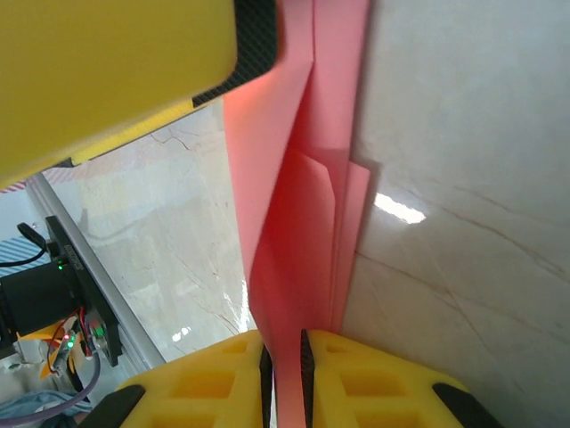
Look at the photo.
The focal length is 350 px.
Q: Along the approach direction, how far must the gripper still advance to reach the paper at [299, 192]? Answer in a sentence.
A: Measured along the approach axis, the fingertips are short of the paper at [299, 192] by 0.9 cm.
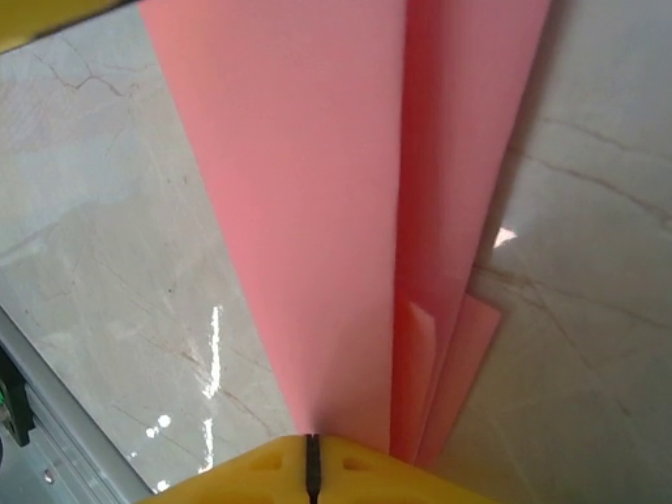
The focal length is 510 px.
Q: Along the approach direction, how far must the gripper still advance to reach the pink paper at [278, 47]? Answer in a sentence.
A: Measured along the approach axis, the fingertips are short of the pink paper at [278, 47] by 0.8 cm.
